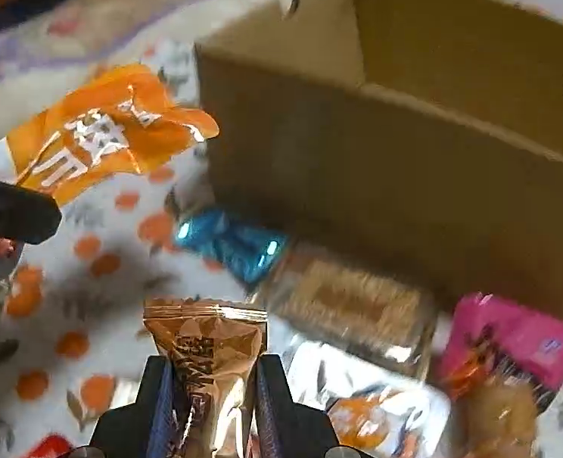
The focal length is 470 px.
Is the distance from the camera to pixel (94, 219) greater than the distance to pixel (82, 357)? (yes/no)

yes

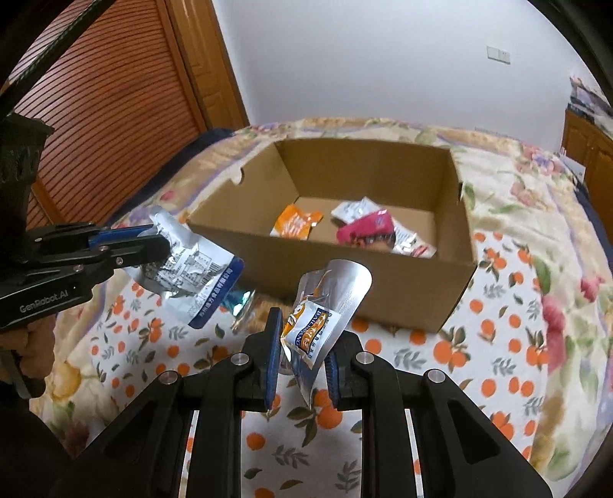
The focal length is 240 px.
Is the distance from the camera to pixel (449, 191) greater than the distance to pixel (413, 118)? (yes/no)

no

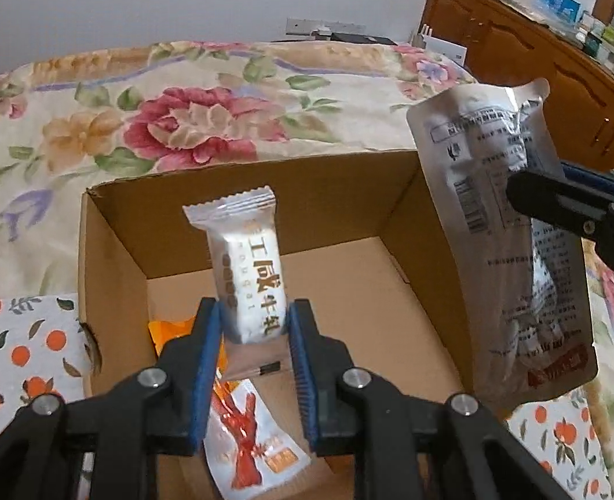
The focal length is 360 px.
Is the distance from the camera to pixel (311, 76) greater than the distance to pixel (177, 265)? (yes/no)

yes

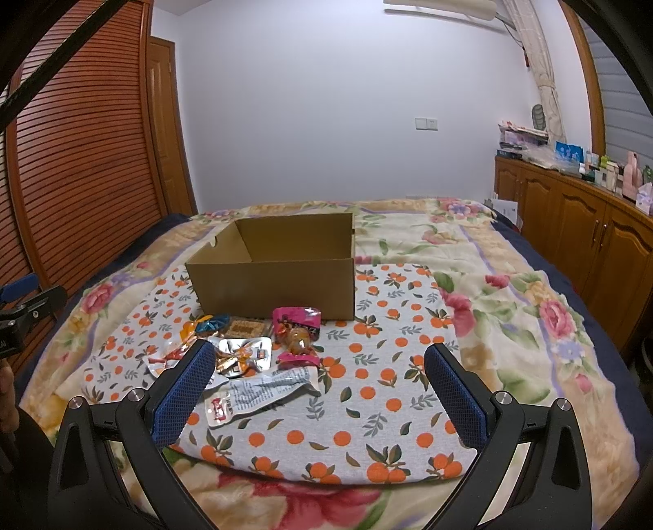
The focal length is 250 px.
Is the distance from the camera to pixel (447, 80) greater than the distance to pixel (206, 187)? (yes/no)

no

